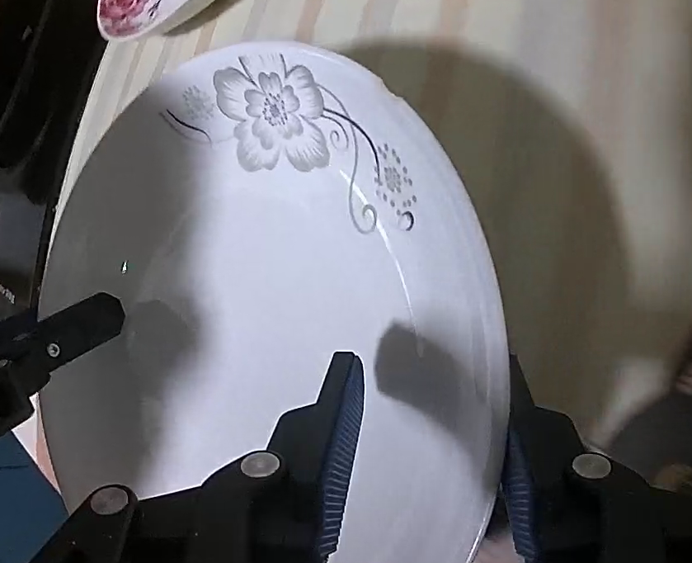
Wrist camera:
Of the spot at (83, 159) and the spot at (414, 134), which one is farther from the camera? the spot at (83, 159)
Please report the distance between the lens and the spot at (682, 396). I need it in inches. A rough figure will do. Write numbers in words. five inches
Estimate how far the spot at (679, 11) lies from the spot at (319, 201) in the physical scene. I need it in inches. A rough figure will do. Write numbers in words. six inches
